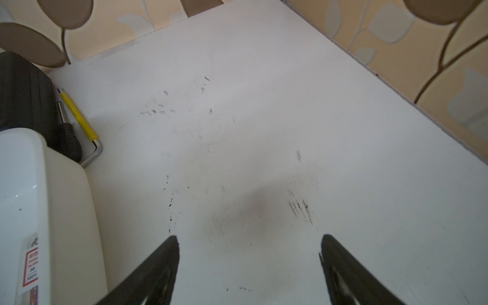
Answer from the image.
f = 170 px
> The storage box at 53,198: nearer than 5 inches to the end effector's fingertips? Answer yes or no.
no
